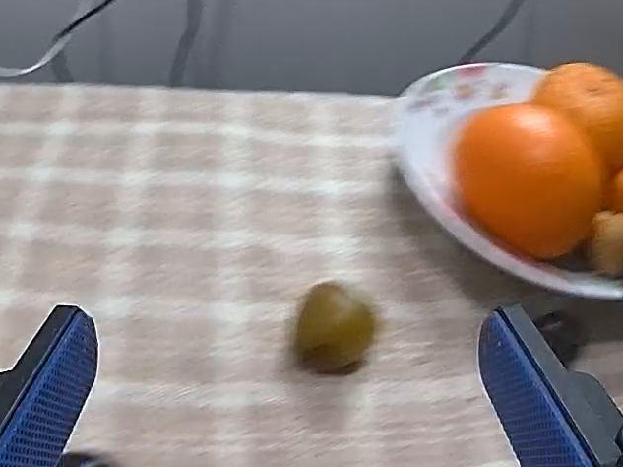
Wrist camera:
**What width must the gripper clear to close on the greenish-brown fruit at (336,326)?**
Best guess: 2.9 centimeters.

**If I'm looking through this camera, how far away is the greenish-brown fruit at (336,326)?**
Roughly 21.1 centimeters from the viewpoint.

